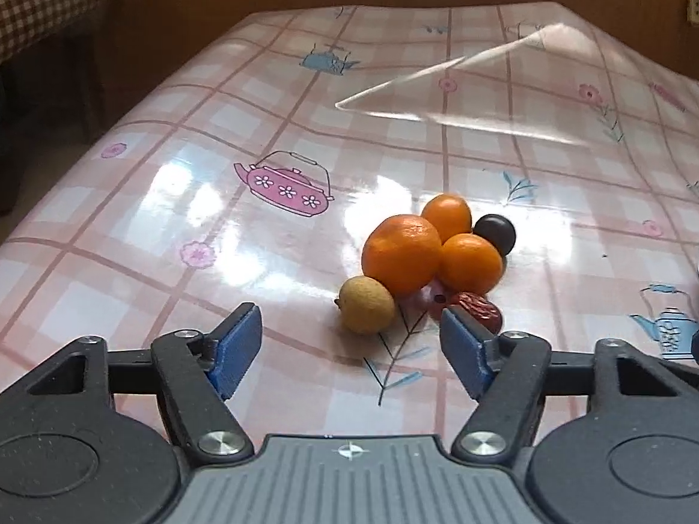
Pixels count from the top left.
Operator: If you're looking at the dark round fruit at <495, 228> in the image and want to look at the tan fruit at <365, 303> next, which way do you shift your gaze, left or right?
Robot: Left.
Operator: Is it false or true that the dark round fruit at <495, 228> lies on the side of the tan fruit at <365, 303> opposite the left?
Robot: True.
